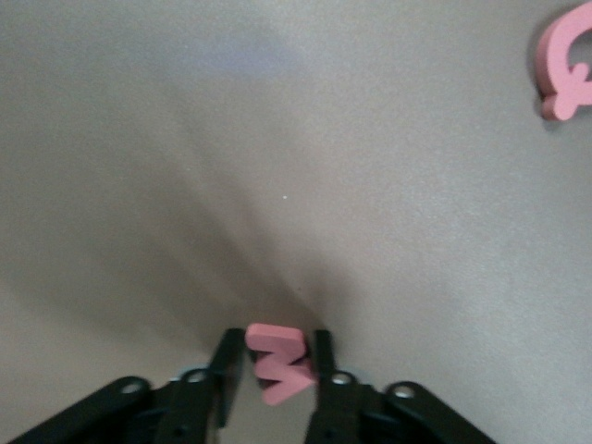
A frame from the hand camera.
I want to know how far point x=260, y=361 is from the camera. A rough figure will do. Don't use digits.
Answer: Fifteen centimetres.
Is the gap between the camera and point x=327, y=210 smaller than 9.8 centimetres? True or false?
Answer: False.
Work out how far point x=486, y=202 is from the camera's viewpoint. A rough figure will do. Don't use digits.
Answer: Fourteen centimetres.
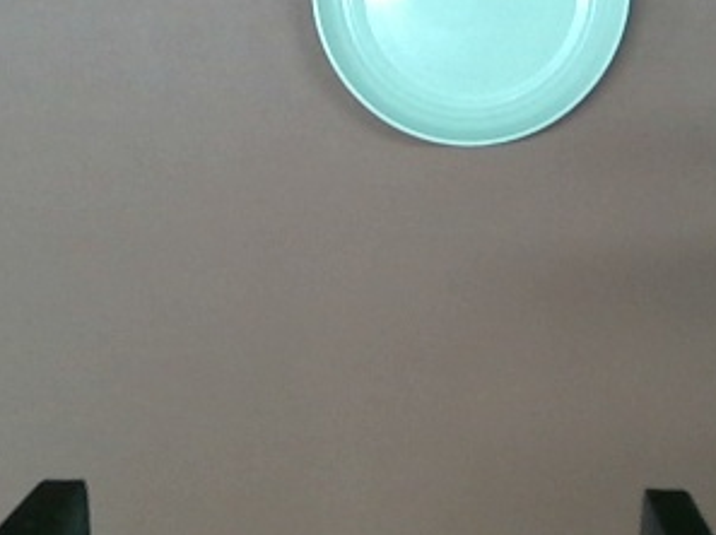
I want to know how far point x=300, y=78 is from the camera. A rough figure will do. Don't use digits.
Answer: Sixty-two centimetres.
Is the gap between the camera and point x=478, y=189 smaller than 30 centimetres? True or false?
Answer: False.
Work out how far point x=591, y=488 is from the camera's viewpoint. A rough figure will do. Don't use digits.
Answer: Sixty-seven centimetres.
